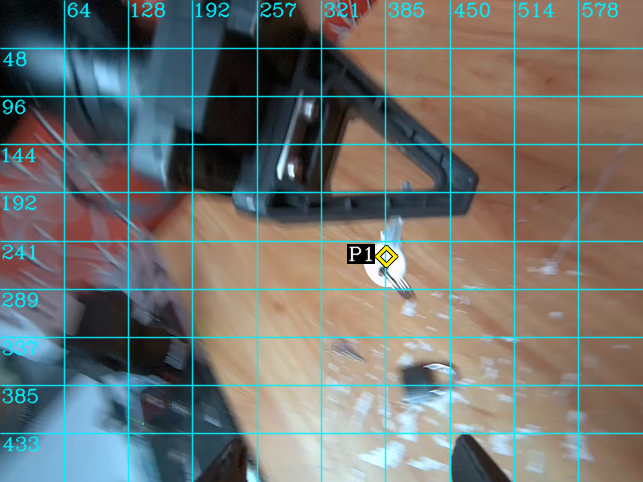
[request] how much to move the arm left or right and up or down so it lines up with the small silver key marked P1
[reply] Right by 1.6 centimetres, up by 3.3 centimetres.
